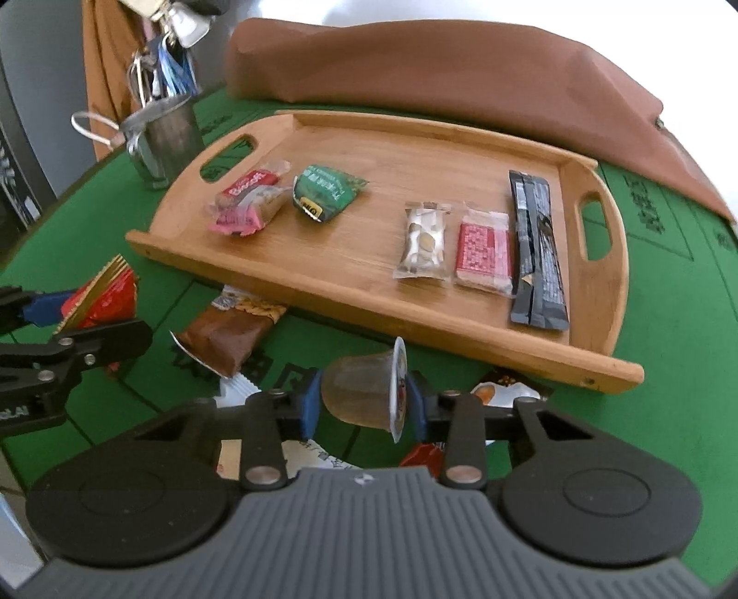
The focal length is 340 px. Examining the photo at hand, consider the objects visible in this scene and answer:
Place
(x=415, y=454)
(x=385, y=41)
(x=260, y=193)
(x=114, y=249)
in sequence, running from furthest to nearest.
(x=385, y=41) > (x=114, y=249) > (x=260, y=193) > (x=415, y=454)

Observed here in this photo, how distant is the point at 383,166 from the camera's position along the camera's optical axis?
29.9 centimetres

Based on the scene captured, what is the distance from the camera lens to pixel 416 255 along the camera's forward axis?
20.3cm

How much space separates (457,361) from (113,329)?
17.4cm

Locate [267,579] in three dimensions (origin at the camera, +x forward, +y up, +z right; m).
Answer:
(0.032, -0.038, -0.013)

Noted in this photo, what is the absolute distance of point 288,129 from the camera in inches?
14.28

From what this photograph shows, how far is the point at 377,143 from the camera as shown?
1.081ft

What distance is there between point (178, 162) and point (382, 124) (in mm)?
231

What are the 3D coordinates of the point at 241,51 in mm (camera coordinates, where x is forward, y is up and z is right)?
(426, 389, -194)

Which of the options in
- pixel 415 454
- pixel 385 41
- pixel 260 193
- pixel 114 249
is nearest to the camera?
pixel 415 454

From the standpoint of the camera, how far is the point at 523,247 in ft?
0.677

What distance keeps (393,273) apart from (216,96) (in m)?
0.626

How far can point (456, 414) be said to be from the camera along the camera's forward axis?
0.271 feet

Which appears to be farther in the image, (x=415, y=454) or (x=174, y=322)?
(x=174, y=322)

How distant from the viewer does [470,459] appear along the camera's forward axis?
0.204ft

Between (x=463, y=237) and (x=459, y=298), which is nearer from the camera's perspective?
(x=459, y=298)

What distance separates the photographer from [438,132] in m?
0.327

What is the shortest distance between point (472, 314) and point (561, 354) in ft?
0.193

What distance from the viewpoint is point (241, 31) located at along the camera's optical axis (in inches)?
16.71

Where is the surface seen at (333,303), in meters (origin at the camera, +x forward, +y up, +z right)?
(0.185, -0.005, -0.016)

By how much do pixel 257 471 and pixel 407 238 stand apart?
182 millimetres

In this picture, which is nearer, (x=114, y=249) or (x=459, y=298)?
(x=459, y=298)

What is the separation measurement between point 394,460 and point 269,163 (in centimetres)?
28.3
